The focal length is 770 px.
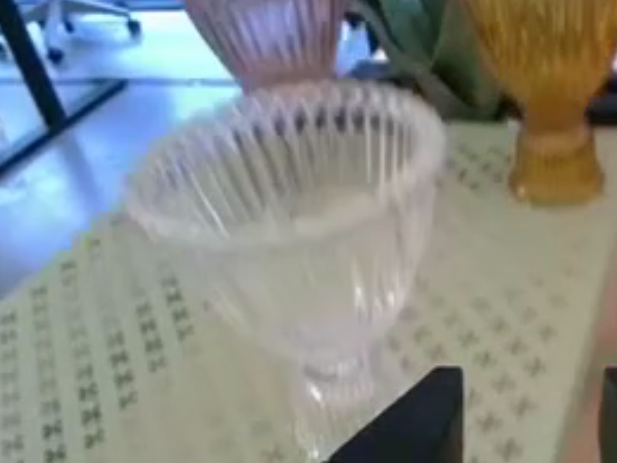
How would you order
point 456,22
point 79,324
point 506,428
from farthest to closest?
point 456,22 > point 79,324 > point 506,428

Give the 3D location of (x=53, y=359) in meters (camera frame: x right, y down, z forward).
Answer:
(-0.083, 0.044, 0.277)

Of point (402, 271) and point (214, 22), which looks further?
point (214, 22)

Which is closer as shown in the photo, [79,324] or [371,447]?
[371,447]

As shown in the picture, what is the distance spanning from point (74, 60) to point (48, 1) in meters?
0.327

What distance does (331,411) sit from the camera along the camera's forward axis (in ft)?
0.703

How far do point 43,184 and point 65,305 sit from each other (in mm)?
2411

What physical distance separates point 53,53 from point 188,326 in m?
3.546

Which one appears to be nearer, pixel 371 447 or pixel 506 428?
pixel 371 447

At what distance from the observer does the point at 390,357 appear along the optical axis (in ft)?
0.783

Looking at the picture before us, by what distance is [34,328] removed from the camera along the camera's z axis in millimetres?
294

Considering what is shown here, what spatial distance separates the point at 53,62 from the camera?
3.542 metres

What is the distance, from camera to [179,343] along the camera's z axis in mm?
270

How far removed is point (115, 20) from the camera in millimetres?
3840

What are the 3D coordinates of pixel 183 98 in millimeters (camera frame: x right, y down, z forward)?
(-434, -484, 2983)

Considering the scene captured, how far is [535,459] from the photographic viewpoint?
19.1 cm

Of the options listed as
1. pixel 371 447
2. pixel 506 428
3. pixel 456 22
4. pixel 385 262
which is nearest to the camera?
pixel 371 447

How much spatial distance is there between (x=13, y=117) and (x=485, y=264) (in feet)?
10.001

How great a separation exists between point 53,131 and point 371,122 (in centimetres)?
284.7

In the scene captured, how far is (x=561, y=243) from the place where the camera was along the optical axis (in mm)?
267

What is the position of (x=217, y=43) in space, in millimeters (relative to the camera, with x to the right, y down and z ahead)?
(-33, -71, 309)

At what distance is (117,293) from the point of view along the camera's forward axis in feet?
0.992

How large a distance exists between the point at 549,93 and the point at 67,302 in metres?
0.192
